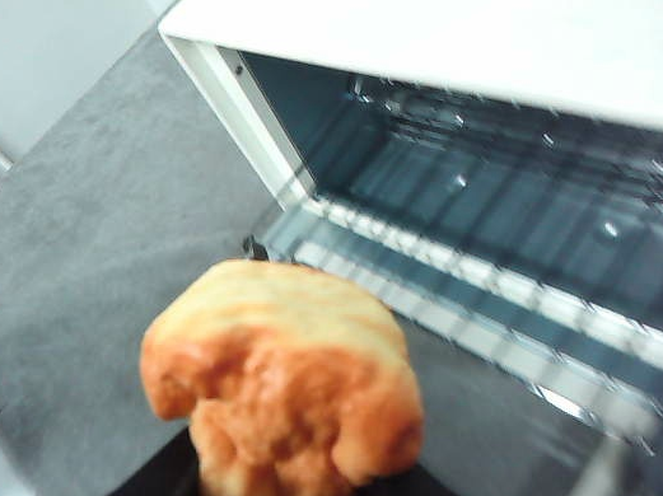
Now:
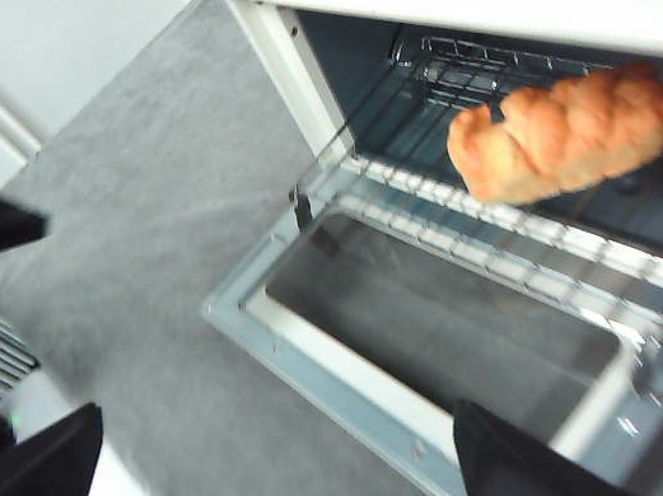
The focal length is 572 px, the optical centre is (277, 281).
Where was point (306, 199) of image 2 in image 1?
[262, 248]
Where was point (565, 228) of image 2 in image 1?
[541, 287]
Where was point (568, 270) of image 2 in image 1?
[546, 338]
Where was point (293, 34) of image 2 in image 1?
[238, 74]
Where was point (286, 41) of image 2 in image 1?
[232, 81]
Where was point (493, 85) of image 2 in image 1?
[459, 122]
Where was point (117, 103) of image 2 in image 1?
[78, 131]
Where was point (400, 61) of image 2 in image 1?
[360, 94]
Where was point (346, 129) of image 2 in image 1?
[304, 169]
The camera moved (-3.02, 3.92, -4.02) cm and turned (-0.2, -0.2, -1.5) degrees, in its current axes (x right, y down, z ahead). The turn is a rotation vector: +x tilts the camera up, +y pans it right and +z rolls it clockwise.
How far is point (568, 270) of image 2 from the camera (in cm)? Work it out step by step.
Same point in image 1: (546, 338)
Lens distortion: small
Corrected for the turn = (546, 338) rotated by (0.2, 0.2, 1.5) degrees = (547, 343)
Disparity in y = 343 − 270 = 73 px
Pixels from centre = 343 − 281 = 62 px
Depth = (focal length × move down − pixels from centre × move ahead) ÷ disparity = (572 × 3.92 − 62 × (-4.02)) ÷ 73 = (2242.24 − (-249.24)) ÷ 73 = 2491.48 ÷ 73 = 34.1 cm
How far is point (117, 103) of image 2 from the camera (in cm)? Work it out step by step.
Same point in image 1: (78, 131)
Lens distortion: small
Corrected for the turn = (78, 131) rotated by (0.2, 0.2, 1.5) degrees = (84, 124)
Disparity in x = 84 − 117 = -33 px
Pixels from centre = 84 − 277 = -193 px
Depth = (focal length × move right − pixels from centre × move ahead) ÷ disparity = (572 × (-3.02) − (-193) × (-4.02)) ÷ (-33) = (-1727.44 − 775.86) ÷ (-33) = -2503.3 ÷ (-33) = 75.9 cm
